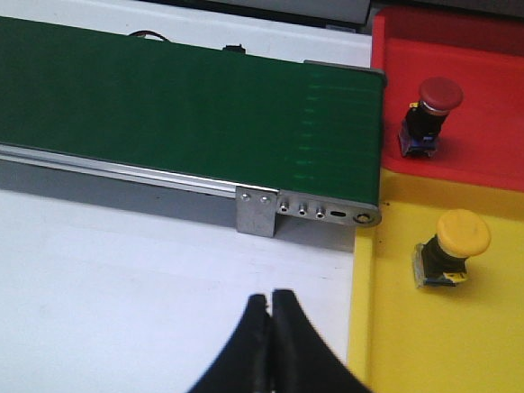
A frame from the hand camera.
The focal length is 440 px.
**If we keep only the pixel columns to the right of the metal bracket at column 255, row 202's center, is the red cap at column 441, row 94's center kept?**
yes

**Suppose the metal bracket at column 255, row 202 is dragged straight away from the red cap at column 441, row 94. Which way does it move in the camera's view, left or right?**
left

